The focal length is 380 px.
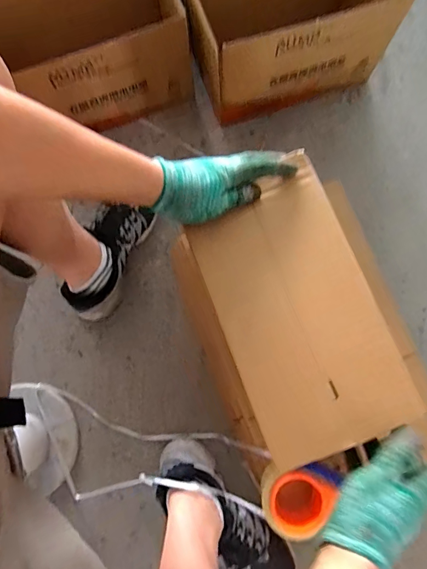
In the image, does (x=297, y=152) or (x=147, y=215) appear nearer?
(x=297, y=152)

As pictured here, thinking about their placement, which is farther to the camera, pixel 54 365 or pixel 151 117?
pixel 151 117

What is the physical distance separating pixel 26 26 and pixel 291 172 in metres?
0.620

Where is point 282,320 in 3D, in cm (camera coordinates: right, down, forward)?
(8.2, 4.3, 45.5)

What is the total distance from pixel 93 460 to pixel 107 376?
148 millimetres

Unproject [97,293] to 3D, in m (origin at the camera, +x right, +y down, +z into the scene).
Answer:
(-0.198, 0.015, 0.661)

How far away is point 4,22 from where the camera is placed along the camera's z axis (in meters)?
0.686

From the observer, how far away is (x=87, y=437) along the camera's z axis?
2.370 ft

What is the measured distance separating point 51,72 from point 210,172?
0.371m

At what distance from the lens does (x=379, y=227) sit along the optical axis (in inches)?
30.11

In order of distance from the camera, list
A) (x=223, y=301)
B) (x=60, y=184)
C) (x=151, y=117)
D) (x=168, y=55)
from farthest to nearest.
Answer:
(x=151, y=117) → (x=168, y=55) → (x=223, y=301) → (x=60, y=184)

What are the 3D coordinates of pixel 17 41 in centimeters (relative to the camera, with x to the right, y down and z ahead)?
(-38.2, -47.4, 73.5)

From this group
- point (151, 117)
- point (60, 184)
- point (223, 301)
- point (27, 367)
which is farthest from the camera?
point (151, 117)

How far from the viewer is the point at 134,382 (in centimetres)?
73.9

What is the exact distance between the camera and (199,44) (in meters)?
0.695

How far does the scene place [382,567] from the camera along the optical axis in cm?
32.1

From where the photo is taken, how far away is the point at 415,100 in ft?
2.632

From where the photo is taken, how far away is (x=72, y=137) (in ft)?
1.005

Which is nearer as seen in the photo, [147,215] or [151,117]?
[147,215]

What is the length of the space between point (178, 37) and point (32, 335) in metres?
0.596

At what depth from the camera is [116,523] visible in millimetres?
693

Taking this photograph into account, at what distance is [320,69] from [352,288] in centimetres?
48.1

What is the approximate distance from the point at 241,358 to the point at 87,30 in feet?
2.380
